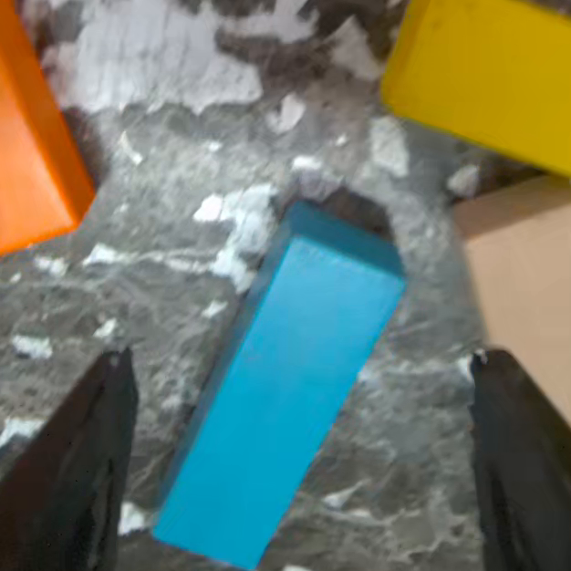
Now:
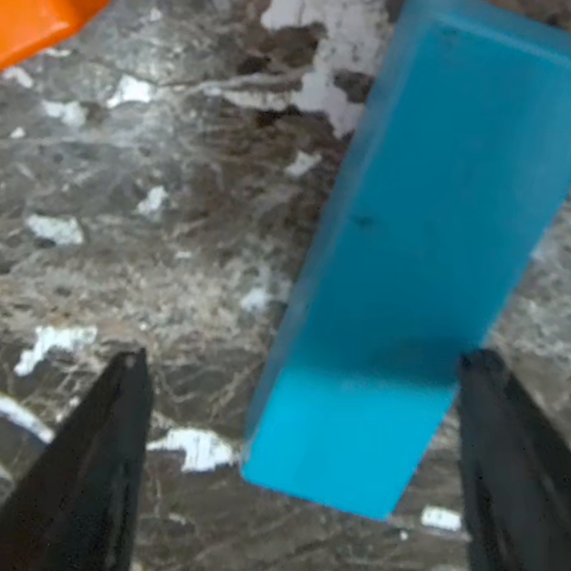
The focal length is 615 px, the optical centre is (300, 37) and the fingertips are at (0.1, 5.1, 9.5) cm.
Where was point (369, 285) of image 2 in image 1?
[251, 398]
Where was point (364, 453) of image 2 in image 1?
[244, 516]
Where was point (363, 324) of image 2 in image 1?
[245, 424]
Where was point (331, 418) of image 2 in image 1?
[222, 488]
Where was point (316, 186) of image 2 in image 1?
[221, 324]
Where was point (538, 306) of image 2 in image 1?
[367, 413]
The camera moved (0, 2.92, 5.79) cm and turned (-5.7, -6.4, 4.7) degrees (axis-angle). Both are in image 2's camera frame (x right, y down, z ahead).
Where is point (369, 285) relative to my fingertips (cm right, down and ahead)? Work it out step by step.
Match in image 1: (251, 398)
Lens distortion: small, but non-square pixels can throw off triangulation
Depth by eye ≈ 9.1 cm
Right of the camera ≈ 1.0 cm
Down from the camera ≈ 3.4 cm
Offset = (right, down, depth) − fingertips = (1.0, 3.4, 9.1) − (0.1, 5.1, 9.5) = (0.9, -1.7, -0.4) cm
Would closing now pinch that exact spot? maybe
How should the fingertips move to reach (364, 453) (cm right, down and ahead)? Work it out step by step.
Match in image 1: (244, 516)
Lens distortion: small, but non-square pixels can throw off triangulation
Depth by eye ≈ 10.4 cm
Right of the camera ≈ 1.1 cm
Down from the camera ≈ 6.6 cm
Offset = (right, down, depth) − fingertips = (1.1, 6.6, 10.4) − (0.1, 5.1, 9.5) = (1.0, 1.5, 0.9) cm
Would closing now pinch that exact spot? maybe
